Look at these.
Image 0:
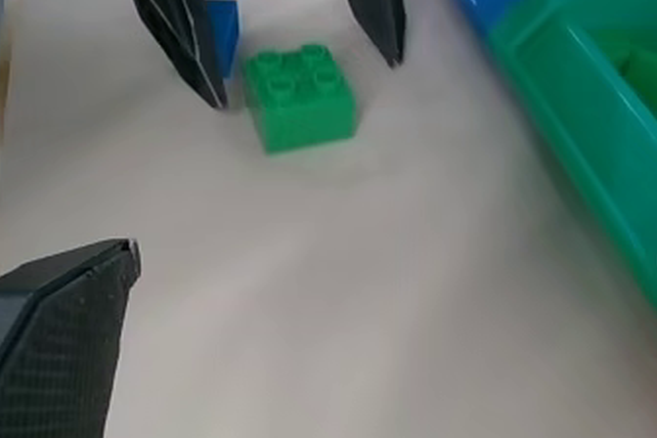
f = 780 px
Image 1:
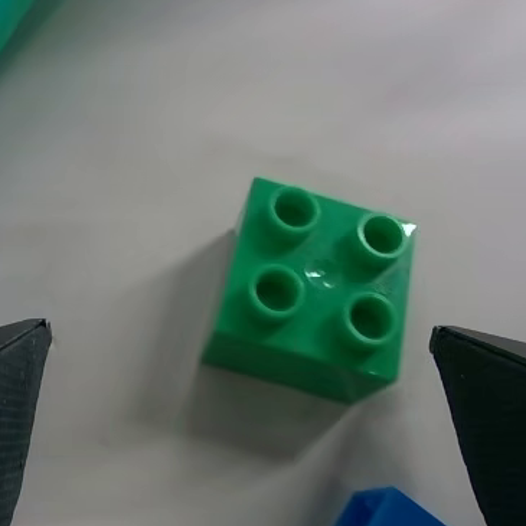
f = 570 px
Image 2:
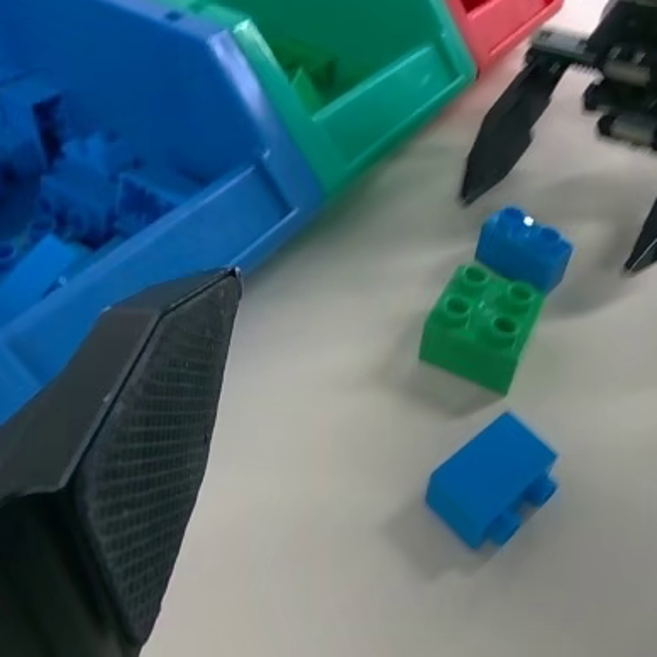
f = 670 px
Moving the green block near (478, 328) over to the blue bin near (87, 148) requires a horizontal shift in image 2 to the left.
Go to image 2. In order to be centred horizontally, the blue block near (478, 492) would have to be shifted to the left.
